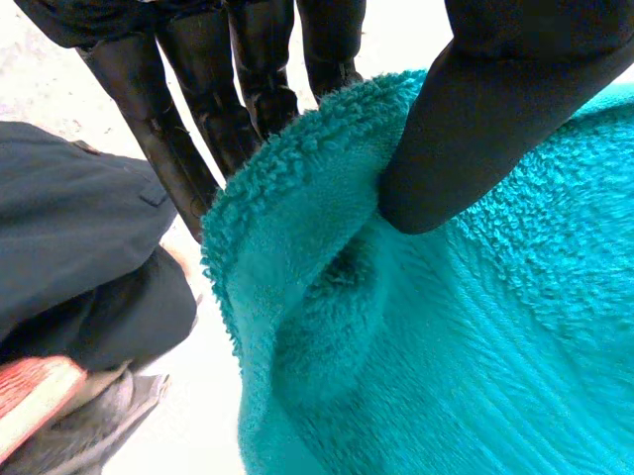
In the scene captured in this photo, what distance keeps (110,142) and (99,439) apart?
1.329ft

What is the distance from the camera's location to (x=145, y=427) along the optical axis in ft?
0.70

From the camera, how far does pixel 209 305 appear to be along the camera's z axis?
312 millimetres

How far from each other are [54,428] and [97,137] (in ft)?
1.31

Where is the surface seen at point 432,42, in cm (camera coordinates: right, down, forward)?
(18.7, -32.5, 63.0)

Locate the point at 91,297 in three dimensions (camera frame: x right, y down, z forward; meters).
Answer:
(-0.132, 0.033, 0.225)

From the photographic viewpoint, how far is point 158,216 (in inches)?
9.87

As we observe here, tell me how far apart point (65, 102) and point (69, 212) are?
13.19 inches

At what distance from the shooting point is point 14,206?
0.633 ft

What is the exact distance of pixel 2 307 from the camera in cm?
16.9

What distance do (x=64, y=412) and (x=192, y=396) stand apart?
2.49 inches

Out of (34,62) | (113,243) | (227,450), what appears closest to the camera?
(227,450)

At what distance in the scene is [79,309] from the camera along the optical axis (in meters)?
0.22

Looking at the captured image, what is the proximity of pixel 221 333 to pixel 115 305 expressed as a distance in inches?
2.84

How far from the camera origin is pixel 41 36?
0.43m

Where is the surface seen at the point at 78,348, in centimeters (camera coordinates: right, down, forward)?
(-13.3, 6.0, 21.5)

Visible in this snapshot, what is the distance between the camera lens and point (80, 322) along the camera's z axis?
21.8 centimetres

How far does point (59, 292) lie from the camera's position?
18.8 centimetres

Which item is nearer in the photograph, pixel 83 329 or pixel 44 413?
pixel 44 413

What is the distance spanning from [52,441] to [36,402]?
34mm

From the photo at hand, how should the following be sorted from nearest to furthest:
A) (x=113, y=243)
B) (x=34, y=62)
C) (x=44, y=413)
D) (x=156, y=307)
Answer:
(x=44, y=413) → (x=113, y=243) → (x=156, y=307) → (x=34, y=62)

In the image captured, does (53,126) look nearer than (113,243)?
No

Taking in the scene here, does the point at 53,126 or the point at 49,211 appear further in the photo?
the point at 53,126
